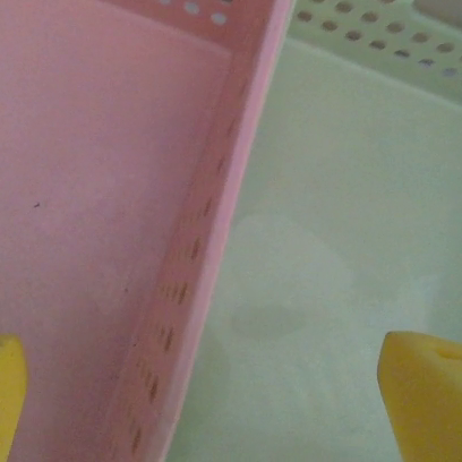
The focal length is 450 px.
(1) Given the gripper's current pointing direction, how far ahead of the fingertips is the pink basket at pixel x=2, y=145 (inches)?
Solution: approximately 5.3 inches
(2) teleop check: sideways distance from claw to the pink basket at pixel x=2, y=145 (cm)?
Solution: 9.6 centimetres to the left
